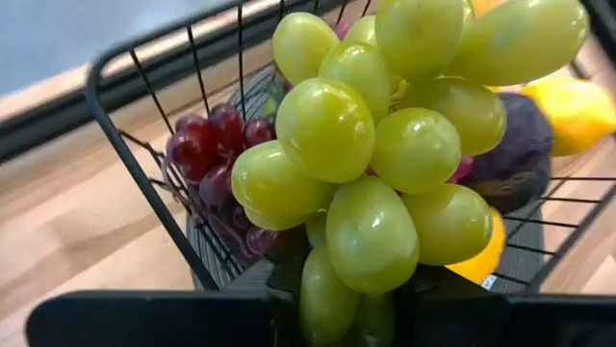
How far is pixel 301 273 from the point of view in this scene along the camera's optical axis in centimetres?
6.6

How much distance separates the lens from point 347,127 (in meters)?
0.065

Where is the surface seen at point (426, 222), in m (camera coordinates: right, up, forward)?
(0.029, -0.011, 0.077)

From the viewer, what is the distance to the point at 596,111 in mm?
193

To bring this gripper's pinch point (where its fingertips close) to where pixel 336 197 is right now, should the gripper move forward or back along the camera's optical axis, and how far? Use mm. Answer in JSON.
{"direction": "back", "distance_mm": 34}

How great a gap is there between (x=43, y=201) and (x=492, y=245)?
0.986 ft

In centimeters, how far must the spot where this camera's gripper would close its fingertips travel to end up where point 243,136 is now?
7.4

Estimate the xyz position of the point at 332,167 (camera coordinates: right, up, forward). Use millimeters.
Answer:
(5, 2, 69)

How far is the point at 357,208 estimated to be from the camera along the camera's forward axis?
69mm

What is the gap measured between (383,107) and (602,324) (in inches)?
2.25

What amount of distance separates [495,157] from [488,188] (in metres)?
0.024

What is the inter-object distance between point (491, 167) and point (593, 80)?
1.313 feet

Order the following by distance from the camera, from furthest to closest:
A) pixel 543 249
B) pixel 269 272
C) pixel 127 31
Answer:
pixel 543 249 → pixel 127 31 → pixel 269 272

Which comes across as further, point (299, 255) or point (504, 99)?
point (504, 99)

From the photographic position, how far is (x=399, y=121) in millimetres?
73

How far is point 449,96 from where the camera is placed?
81 millimetres

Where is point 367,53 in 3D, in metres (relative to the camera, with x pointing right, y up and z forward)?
(0.014, 0.030, 0.076)

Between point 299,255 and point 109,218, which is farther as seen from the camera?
point 109,218

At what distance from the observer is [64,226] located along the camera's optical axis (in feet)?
0.727

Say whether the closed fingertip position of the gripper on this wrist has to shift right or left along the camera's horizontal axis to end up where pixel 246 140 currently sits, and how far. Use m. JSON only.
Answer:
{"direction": "left", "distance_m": 0.041}

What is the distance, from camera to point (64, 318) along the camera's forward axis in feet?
0.112

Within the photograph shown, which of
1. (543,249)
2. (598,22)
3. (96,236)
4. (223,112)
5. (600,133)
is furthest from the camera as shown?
(598,22)

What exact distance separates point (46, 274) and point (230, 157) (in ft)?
0.572

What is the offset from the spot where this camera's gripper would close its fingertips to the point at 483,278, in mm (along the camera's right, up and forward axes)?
(93, -41, 74)

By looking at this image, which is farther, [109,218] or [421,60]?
[109,218]

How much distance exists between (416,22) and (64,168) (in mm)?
261

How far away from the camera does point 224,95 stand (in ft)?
0.879
